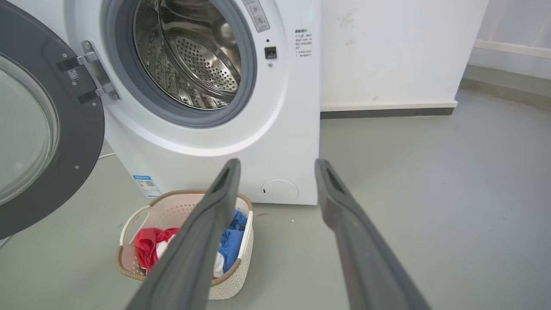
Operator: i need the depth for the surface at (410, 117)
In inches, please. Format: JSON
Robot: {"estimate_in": 41.8}
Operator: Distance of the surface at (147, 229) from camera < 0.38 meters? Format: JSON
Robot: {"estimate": false}
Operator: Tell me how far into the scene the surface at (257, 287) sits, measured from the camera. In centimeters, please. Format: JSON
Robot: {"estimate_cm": 53.6}
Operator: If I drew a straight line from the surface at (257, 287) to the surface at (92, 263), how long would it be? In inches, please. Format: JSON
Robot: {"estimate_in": 20.7}
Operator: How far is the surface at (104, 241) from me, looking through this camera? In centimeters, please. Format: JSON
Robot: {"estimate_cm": 69.2}
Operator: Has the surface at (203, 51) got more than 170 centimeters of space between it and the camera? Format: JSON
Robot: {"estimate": false}
